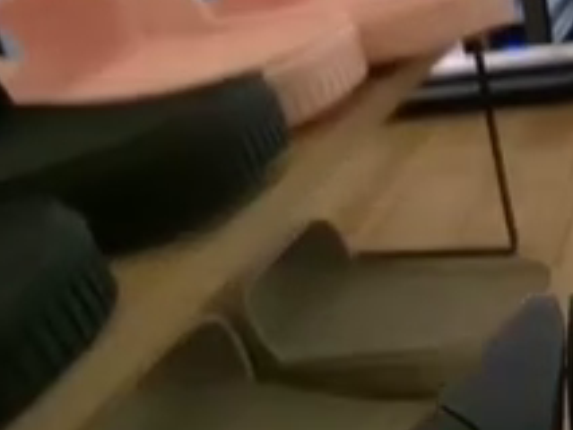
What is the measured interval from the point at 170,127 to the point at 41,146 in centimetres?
4.3

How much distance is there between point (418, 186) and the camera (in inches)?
25.42

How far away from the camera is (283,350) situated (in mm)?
481

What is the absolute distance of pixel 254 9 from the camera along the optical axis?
435 millimetres

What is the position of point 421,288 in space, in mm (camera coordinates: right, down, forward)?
(79, 43, 506)

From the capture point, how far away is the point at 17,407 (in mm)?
180

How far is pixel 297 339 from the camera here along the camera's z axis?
19.39 inches

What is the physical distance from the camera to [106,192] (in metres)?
0.244

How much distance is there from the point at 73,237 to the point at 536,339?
13.7 centimetres

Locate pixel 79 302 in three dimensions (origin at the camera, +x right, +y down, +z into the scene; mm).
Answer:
(-41, 18, 196)

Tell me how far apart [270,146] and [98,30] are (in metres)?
0.162

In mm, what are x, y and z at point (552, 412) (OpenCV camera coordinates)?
(22, 17, 70)

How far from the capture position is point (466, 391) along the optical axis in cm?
7.6

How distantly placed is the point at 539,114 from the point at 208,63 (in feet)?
1.469

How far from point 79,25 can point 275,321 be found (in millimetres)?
203

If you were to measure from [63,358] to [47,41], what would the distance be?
229mm

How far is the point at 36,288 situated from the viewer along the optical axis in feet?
0.611

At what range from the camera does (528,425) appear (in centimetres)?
6.8
